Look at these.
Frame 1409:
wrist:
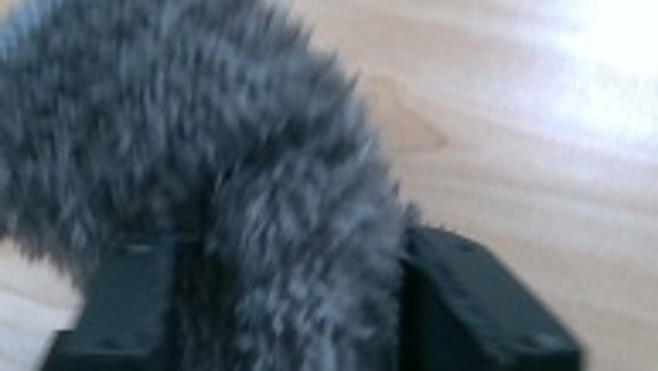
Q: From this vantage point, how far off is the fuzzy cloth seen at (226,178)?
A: 4.1 inches.
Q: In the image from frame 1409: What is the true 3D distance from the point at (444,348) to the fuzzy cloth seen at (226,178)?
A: 1.5 inches.
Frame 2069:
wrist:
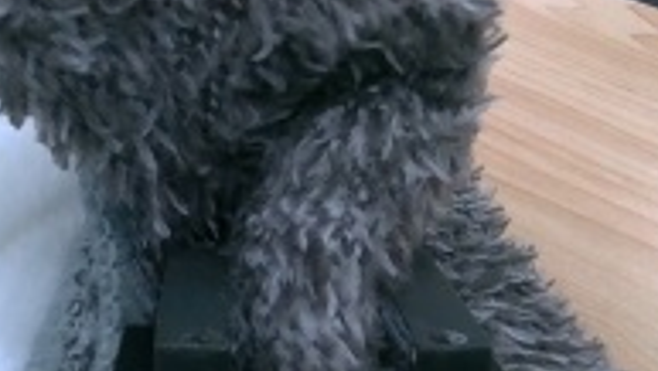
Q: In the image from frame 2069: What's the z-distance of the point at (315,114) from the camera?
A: 3.5 inches.
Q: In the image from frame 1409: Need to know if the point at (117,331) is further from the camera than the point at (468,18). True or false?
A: False.
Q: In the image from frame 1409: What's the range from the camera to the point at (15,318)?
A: 6.1 inches.
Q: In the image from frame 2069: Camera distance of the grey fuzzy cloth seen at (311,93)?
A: 3.5 inches.
